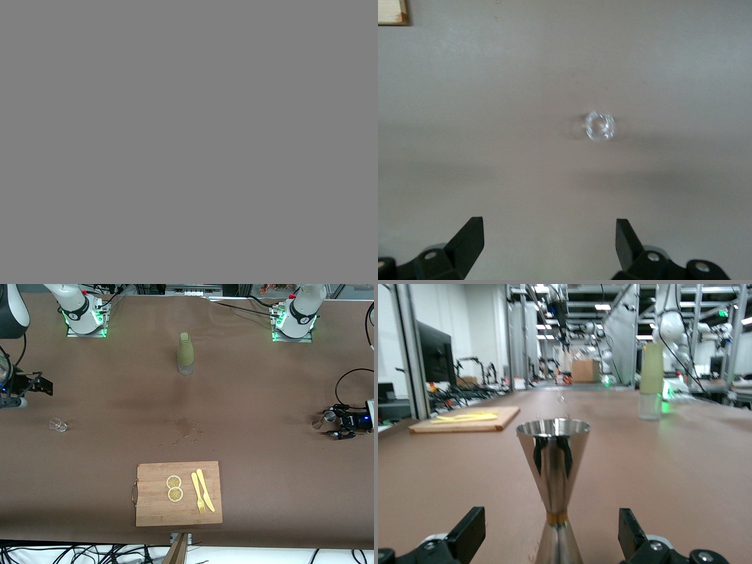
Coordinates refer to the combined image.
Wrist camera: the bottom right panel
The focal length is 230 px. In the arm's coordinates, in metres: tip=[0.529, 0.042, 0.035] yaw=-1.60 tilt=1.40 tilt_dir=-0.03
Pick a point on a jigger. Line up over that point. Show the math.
Jigger: at (553, 453)
Where the gripper would land: (553, 520)
Error right in the image ≈ 0.003 m
Error up in the image ≈ -0.016 m (as if seen from straight overhead; perspective puts the point's pixel above the landing spot)
Image right, in the arm's axes = (cos(yaw), sin(yaw)) = (cos(-1.60), sin(-1.60)) = (-0.029, -1.000)
Image up, in the arm's axes = (-sin(yaw), cos(yaw)) = (1.000, -0.029)
Move = error right · image right + error up · image up = 0.003 · (-0.029, -1.000) + (-0.016) · (1.000, -0.029) = (-0.016, -0.003) m
Target = tip + move = (0.529, 0.042) + (-0.016, -0.003) = (0.513, 0.039) m
Distance to move = √((-0.016)² + (-0.003)²) = 0.016 m
Lined up before moving (within 0.02 m)? 0.016 < 0.02, so yes
